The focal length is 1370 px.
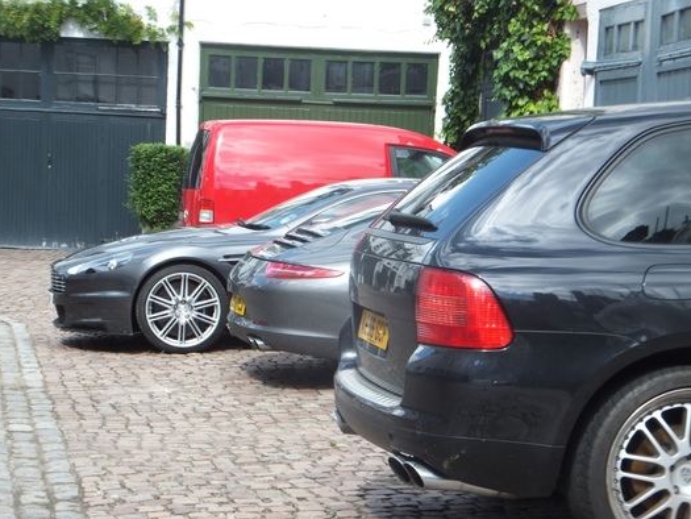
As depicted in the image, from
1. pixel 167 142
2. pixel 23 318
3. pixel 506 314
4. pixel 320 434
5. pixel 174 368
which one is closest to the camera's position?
pixel 506 314

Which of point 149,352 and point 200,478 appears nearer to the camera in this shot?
point 200,478

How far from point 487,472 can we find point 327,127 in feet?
30.3

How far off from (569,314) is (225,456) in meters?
2.93

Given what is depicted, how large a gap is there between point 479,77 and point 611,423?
14.3 m

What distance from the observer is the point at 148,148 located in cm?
2097

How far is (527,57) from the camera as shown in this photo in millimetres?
16171

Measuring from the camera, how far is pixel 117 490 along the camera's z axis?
641cm

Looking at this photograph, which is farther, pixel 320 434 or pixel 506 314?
pixel 320 434

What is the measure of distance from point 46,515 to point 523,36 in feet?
37.5

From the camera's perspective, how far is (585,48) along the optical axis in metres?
16.2

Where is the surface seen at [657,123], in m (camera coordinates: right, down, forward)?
(1.17, -0.51, 5.12)

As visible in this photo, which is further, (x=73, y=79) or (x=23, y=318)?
(x=73, y=79)

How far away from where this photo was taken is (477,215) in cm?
506

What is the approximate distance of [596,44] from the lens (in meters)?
15.3

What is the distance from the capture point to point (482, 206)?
5088mm

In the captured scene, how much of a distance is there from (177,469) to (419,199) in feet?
7.00

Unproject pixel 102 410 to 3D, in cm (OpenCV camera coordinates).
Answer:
(-152, 94, 852)

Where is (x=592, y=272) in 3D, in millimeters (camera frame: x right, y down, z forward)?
(879, 44, 4858)

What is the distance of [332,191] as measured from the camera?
11.3m

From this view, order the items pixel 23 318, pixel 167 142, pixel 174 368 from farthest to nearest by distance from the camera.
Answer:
pixel 167 142 → pixel 23 318 → pixel 174 368

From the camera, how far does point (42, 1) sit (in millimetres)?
21883

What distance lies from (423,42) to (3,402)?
48.7ft
